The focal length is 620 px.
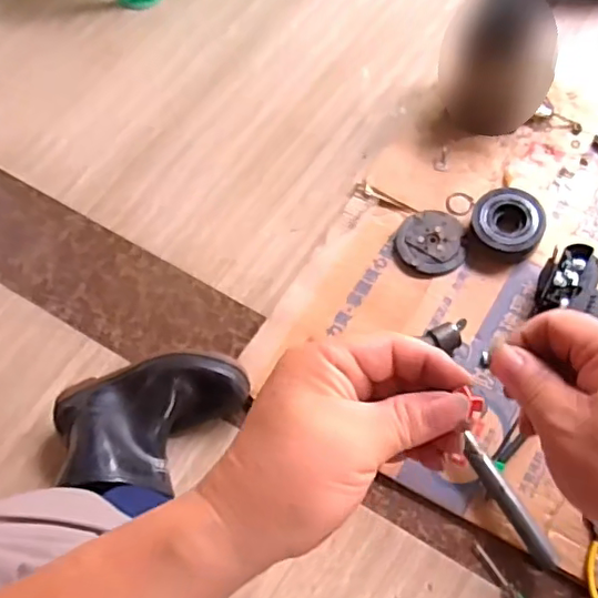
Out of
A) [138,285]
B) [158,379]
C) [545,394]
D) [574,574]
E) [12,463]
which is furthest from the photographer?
[138,285]

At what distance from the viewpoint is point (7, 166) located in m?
1.14

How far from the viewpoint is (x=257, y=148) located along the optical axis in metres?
1.07

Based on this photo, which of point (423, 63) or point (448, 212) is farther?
point (423, 63)

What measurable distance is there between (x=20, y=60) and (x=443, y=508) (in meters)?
1.13

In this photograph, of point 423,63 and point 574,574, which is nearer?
point 574,574

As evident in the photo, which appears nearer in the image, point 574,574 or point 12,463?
point 574,574

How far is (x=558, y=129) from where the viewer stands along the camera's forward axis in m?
0.97

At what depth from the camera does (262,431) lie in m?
0.26

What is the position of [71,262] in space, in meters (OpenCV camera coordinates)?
(-0.326, -0.047, 1.023)

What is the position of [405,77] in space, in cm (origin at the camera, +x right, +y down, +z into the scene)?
(18.7, -36.6, 107.0)

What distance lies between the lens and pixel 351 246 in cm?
92.5

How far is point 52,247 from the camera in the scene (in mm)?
1039

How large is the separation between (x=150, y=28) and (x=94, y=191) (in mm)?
381

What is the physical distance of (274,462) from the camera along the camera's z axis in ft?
0.83

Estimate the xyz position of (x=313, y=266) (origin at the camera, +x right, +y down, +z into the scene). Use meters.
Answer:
(0.029, -0.043, 0.926)

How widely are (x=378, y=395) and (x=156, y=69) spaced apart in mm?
1050

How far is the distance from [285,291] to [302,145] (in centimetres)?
26.8

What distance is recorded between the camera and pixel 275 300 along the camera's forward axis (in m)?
0.92

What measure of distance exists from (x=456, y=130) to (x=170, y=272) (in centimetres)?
48.9

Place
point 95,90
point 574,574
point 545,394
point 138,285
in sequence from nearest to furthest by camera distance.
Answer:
point 545,394
point 574,574
point 138,285
point 95,90

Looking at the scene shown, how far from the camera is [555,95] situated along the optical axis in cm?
99.2

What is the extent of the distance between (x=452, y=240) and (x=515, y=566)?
451 millimetres
